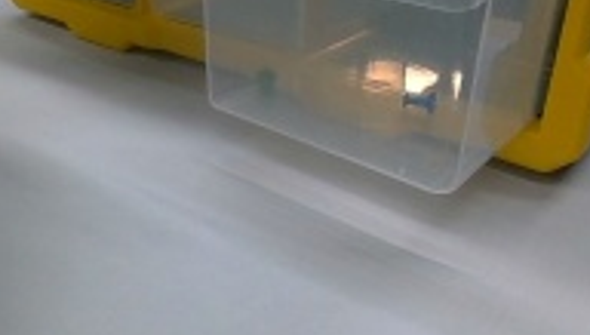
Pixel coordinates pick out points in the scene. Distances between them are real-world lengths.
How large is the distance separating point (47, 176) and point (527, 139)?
0.198 m

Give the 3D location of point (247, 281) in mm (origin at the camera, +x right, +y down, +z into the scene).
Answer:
(-17, 38, 226)

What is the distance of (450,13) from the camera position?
21.1 centimetres

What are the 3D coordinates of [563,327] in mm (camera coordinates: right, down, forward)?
(81, 49, 213)

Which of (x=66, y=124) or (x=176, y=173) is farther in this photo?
(x=66, y=124)

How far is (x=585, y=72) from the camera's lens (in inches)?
10.17

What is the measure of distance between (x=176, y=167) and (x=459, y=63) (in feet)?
0.428

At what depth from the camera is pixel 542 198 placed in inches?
10.93

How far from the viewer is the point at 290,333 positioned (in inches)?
8.08

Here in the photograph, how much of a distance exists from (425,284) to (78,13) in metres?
0.298

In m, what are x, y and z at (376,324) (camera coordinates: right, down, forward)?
(0.024, 0.048, 0.211)

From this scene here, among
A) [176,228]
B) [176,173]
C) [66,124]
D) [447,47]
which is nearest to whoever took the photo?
[447,47]

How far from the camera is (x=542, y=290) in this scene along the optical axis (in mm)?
228

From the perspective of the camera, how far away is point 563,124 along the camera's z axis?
0.268 metres

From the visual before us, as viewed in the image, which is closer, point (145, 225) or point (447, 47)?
point (447, 47)

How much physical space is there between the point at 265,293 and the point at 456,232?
0.079 meters

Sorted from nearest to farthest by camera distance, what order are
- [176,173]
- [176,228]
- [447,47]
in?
[447,47]
[176,228]
[176,173]

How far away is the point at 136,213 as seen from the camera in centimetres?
25.7

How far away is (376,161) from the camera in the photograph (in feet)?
0.812

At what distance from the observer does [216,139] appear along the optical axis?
1.025 ft

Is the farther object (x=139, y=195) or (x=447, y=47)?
(x=139, y=195)

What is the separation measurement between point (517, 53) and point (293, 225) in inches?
3.94

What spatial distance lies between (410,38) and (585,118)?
8.9cm
